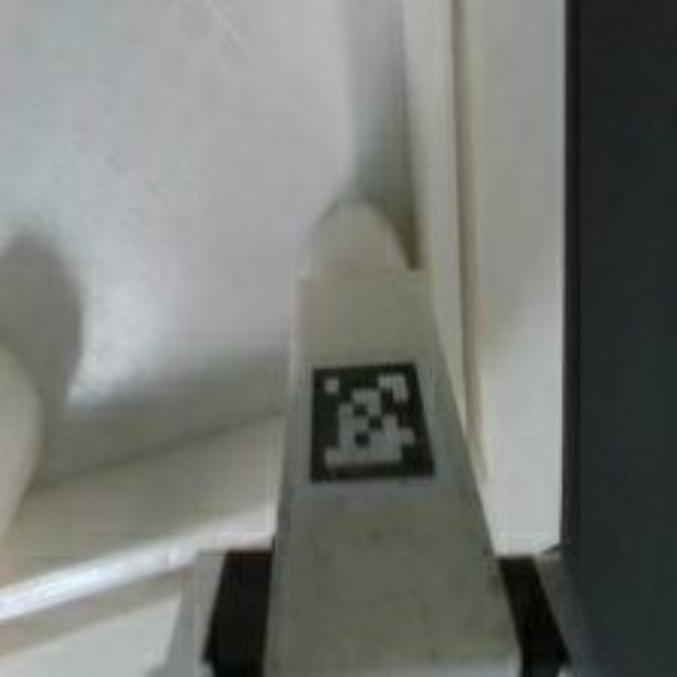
The range from the camera to the spot at column 418, row 252 is 13.5 cm.
The range from the camera to the spot at column 131, row 352 is 14.2 cm.
The spot at column 68, row 633 is at a depth of 13.7 cm.
In this photo, of the spot at column 204, row 309 and the spot at column 101, row 43, the one closer to the camera is the spot at column 101, row 43.
The segment joining the spot at column 418, row 252 and the spot at column 107, row 536 has a length of 9.9 cm.
